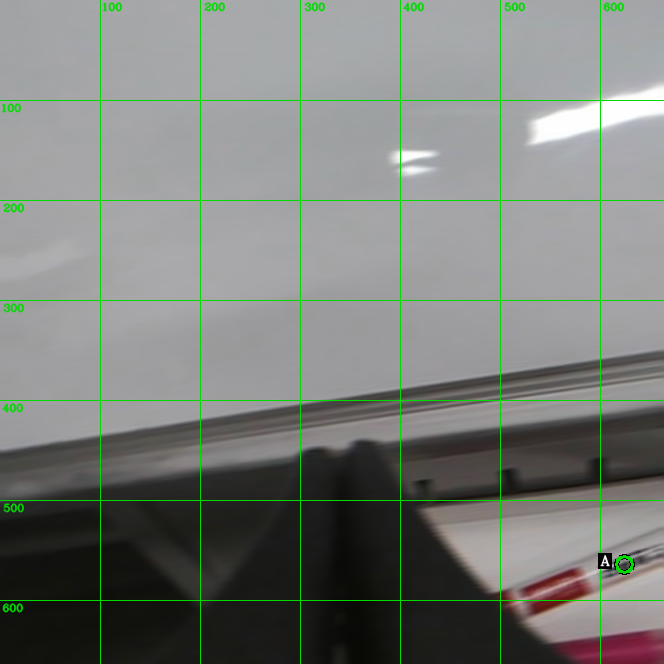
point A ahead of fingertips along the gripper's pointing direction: 18.9 cm
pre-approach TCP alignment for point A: 12.9 cm right; 16.9 cm down
